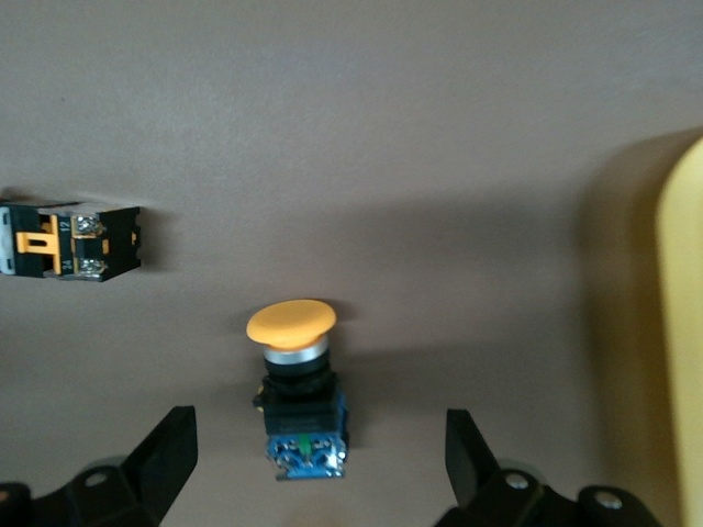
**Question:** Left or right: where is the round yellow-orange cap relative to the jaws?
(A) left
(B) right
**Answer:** A

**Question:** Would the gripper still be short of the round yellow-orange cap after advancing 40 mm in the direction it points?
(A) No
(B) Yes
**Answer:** A

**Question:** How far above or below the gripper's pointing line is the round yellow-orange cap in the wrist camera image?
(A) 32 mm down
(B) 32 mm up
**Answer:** B

